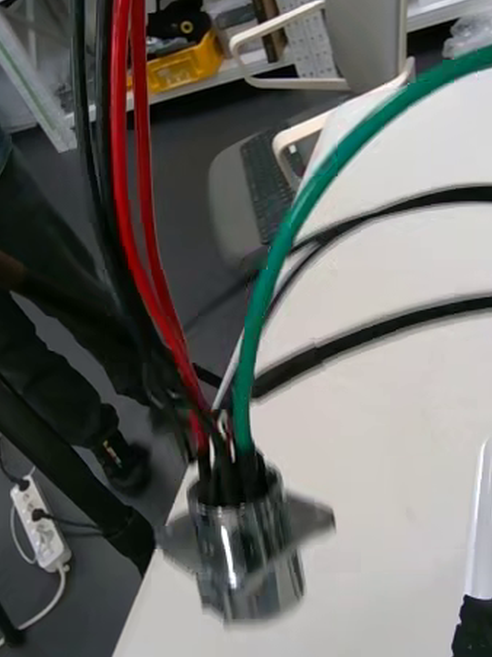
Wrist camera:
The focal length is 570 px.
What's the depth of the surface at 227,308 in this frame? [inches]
74.9 in.

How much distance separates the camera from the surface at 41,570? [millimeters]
1628 mm.

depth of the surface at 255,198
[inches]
49.8 in.

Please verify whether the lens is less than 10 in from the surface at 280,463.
No.

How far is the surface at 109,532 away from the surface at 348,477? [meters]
0.429 m.

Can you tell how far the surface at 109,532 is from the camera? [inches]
29.5 in.

